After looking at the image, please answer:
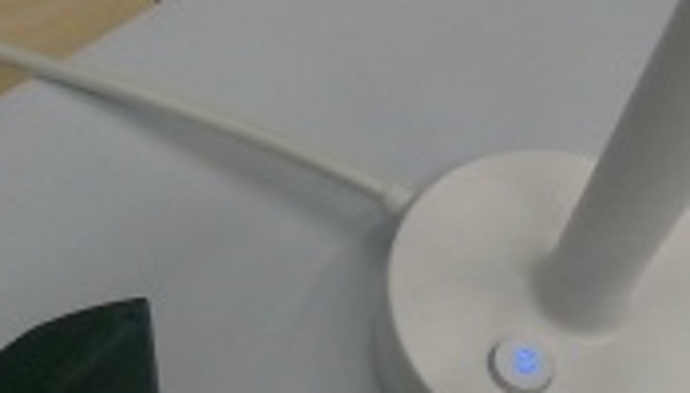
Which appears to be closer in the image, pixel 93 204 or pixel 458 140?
pixel 93 204

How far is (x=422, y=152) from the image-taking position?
28.6cm

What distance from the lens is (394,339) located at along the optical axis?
213 millimetres

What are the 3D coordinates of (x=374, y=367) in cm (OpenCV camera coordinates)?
(0.9, 4.7, 23.6)

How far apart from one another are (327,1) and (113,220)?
0.118 metres

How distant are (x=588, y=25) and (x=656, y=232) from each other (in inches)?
6.65

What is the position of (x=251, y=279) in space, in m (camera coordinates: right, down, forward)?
(-0.026, 0.024, 0.251)

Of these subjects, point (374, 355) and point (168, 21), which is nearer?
point (374, 355)

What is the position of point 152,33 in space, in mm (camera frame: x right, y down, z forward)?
(-63, -54, 309)

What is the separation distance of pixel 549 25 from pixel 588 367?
0.536 ft

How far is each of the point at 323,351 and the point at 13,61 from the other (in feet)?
0.457

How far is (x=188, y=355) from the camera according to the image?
23.6cm

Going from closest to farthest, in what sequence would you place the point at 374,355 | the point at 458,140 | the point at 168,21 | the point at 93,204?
the point at 374,355 < the point at 93,204 < the point at 458,140 < the point at 168,21

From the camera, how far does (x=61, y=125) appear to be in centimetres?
28.1

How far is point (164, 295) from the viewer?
247 millimetres

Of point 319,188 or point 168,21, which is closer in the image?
point 319,188

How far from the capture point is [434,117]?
0.296 m

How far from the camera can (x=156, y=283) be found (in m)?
0.249

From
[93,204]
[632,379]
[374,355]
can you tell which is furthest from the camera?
[93,204]

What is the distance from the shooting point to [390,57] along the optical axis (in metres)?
0.311

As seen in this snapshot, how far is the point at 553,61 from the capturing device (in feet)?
1.042

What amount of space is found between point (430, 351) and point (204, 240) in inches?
3.27

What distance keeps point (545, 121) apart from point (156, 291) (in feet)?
0.470
